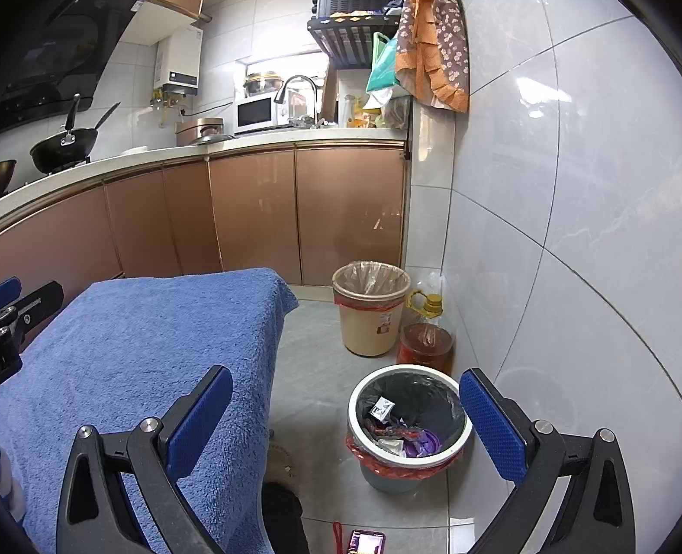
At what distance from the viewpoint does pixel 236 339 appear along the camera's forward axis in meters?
0.34

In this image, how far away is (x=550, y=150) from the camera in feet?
0.83

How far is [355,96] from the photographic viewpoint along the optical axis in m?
1.33

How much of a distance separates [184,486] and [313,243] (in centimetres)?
110.8

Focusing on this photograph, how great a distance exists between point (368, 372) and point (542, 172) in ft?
2.67

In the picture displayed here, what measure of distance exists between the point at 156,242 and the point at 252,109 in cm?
114.7

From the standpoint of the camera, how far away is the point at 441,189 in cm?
83.7

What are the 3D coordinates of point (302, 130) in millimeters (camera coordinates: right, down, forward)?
(-160, -610, 985)

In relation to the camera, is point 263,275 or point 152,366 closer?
point 152,366

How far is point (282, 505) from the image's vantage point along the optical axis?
1.261ft

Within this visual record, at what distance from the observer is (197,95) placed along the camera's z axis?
4.668 ft

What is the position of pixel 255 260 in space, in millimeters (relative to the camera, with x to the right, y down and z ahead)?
(-425, -84, 1293)

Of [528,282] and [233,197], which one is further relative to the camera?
[233,197]

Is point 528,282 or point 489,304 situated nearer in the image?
point 528,282

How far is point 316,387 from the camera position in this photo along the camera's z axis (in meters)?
0.84

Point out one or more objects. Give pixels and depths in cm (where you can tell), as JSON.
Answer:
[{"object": "copper-coloured cabinets", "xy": [254, 213], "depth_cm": 118.1}, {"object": "cooking-oil jug", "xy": [427, 338], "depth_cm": 69.6}, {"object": "beige bin", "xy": [368, 317], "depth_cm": 86.9}, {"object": "phone", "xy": [366, 544]}, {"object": "white-rimmed bin", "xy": [410, 429], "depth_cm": 51.9}, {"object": "microwave", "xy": [260, 113], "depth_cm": 145.2}]

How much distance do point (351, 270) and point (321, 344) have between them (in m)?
0.32

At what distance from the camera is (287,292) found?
0.54 m
